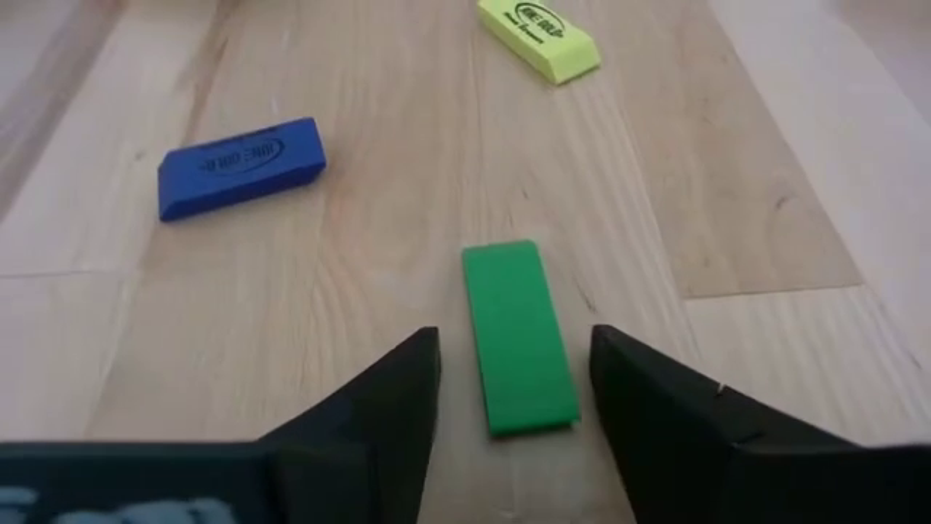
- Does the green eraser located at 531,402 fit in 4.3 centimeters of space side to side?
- Yes.
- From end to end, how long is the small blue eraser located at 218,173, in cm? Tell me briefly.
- Maybe 4.7 centimeters.
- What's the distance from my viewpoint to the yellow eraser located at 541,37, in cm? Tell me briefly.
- Maybe 16.3 centimeters.
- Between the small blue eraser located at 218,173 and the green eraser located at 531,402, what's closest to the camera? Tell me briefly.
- Looks like the green eraser.
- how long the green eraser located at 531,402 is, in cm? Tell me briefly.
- That's around 4.7 centimeters.
